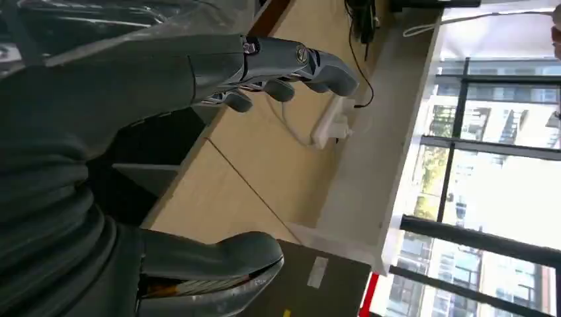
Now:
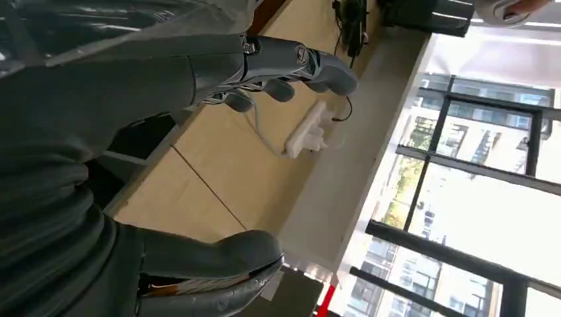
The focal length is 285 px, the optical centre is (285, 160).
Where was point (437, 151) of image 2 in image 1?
[461, 138]
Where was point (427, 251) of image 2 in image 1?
[464, 241]
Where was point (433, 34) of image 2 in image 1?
[445, 10]
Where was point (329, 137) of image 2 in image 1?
[353, 123]
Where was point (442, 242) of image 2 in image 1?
[479, 230]
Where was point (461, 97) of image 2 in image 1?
[479, 78]
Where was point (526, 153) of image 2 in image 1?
[558, 128]
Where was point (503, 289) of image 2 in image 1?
[555, 274]
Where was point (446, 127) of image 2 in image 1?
[467, 113]
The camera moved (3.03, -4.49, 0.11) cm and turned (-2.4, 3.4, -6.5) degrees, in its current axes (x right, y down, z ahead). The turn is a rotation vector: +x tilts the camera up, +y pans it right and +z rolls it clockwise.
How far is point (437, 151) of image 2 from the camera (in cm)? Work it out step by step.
Same point in image 1: (461, 138)
Lens distortion: small
With the camera's turn undone = (461, 138) rotated by (2.4, -3.4, 6.5) degrees = (441, 145)
Parallax in y = 145 - 151 = -6 px, too small to triangulate
Depth ≈ 205.0 cm
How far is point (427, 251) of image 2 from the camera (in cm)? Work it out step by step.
Same point in image 1: (464, 241)
Lens distortion: small
With the camera's turn undone = (464, 241) rotated by (2.4, -3.4, 6.5) degrees = (430, 244)
Parallax in y = 244 - 251 = -7 px, too small to triangulate
Depth ≈ 184.0 cm
